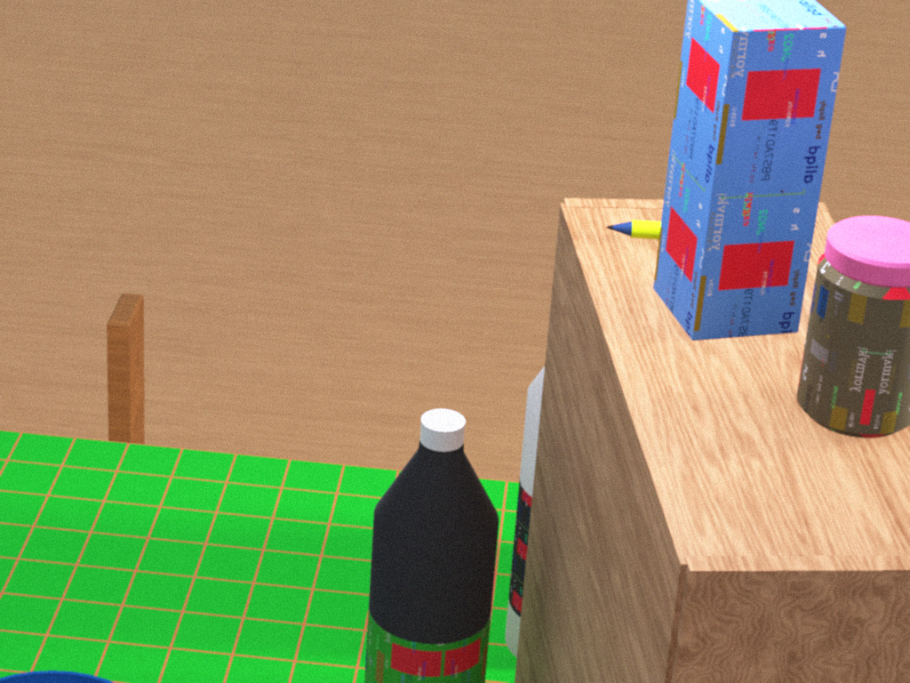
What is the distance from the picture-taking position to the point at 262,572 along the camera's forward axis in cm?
183.9

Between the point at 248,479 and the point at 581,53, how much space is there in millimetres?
3505

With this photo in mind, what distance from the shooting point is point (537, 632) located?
1.575m

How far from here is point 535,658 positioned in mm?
1582

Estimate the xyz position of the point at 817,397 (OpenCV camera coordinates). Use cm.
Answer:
(20.7, 3.2, 123.0)

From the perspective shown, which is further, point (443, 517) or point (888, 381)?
point (443, 517)

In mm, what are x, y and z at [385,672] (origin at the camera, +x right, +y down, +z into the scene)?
(-50, 235, 1532)

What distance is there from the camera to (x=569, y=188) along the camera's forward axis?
15.140 ft

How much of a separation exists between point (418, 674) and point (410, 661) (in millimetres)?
12

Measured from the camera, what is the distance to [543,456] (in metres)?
1.553

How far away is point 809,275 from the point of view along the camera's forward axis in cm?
141.4

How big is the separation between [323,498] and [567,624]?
1.770ft

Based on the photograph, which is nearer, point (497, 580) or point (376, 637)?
point (376, 637)

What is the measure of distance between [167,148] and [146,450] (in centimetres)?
273.5

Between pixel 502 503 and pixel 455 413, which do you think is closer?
pixel 455 413

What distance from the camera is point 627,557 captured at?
124.5cm

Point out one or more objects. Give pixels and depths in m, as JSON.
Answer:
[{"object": "jar", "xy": [859, 331], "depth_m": 1.196}, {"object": "box", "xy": [746, 164], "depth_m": 1.272}]

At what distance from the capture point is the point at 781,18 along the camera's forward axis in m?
1.250
